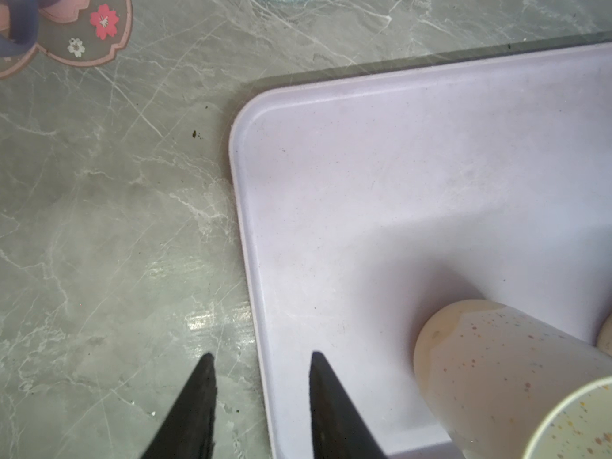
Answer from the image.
Lining my fingers up with the pink flower-shaped coaster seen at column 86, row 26 takes a sideways move of 10.7 cm to the left.
To line up on the pink flower-shaped coaster, the camera view shows the gripper should go up.
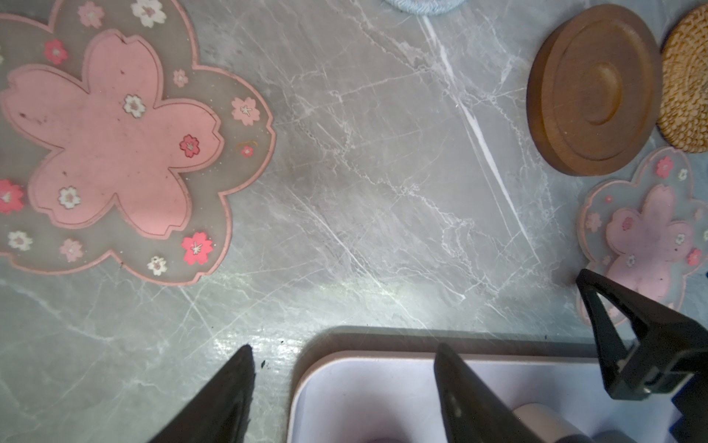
Lining my fingers up with the pink flower coaster seen at column 129, row 126 takes a sideways move of 11.4 cm to the left.
To line up on the pink flower coaster seen at column 129, row 126, the camera view shows the gripper should go up.
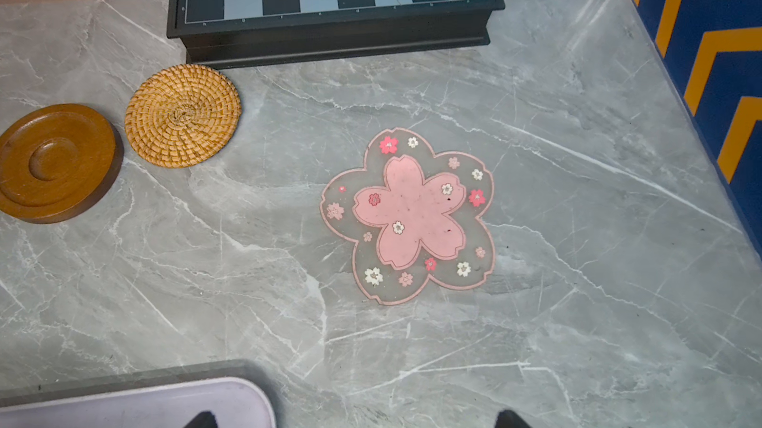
Lining my fingers up with the tan rattan coaster seen at column 184, row 110 takes a sideways move of 15.9 cm to the left.
To line up on the tan rattan coaster seen at column 184, row 110, the camera view shows the gripper should go up.
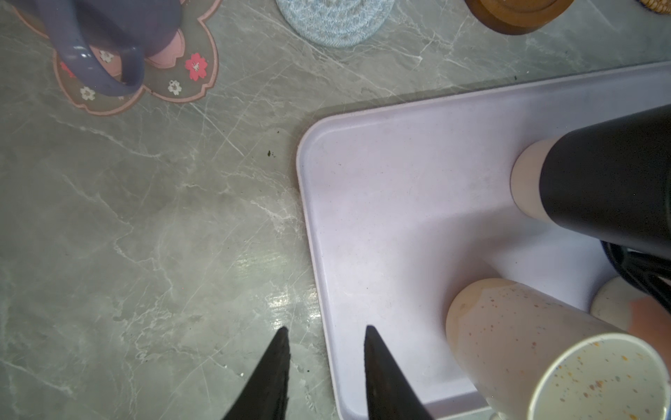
Lining my fingers up with the pink flower-shaped coaster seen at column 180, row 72 takes a sideways move of 11.3 cm to the left.
To line up on the pink flower-shaped coaster, the camera view shows the gripper should go up.
